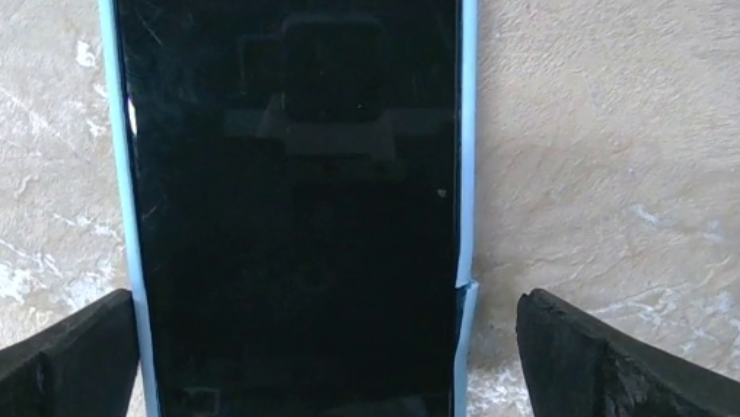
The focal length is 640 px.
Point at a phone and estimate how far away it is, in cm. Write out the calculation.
Location: (290, 200)
Edge pixels: (123, 203), (474, 203)
Span in the image = 474 − 123 = 351 px
Real span ≈ 7.7 cm
Depth = focal length × real span ÷ span in the image = 640 × 7.7 ÷ 351 = 14.0 cm
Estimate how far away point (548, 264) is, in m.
0.152
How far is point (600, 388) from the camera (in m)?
0.104
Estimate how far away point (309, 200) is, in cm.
13.7
